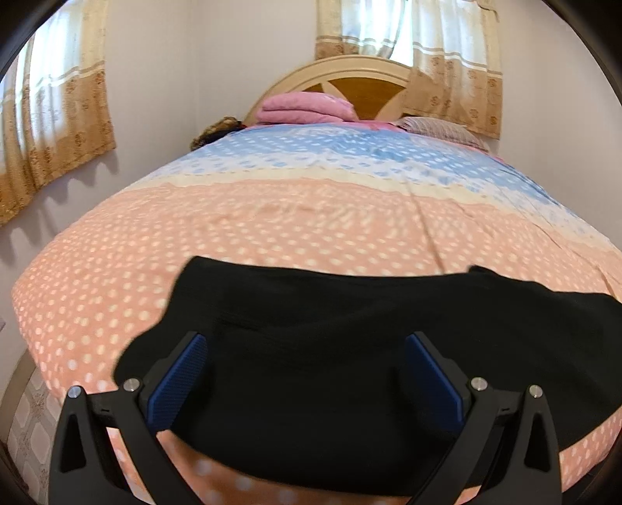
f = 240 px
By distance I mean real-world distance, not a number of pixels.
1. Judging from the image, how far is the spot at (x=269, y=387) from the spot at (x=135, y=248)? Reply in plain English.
The estimated distance from the spot at (x=135, y=248) to the spot at (x=269, y=387) is 25.5 centimeters.
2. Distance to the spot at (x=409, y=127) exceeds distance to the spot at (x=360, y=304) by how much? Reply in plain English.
The depth of the spot at (x=409, y=127) exceeds that of the spot at (x=360, y=304) by 102.4 centimeters.
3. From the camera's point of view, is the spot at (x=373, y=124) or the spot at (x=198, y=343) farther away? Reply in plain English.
For the spot at (x=198, y=343) versus the spot at (x=373, y=124), the deeper object is the spot at (x=373, y=124).
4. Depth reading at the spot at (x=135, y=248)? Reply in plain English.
The depth of the spot at (x=135, y=248) is 25.2 centimeters.
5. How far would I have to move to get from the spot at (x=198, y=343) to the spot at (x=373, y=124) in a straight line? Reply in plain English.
The spot at (x=198, y=343) and the spot at (x=373, y=124) sit about 159.5 centimeters from each other.
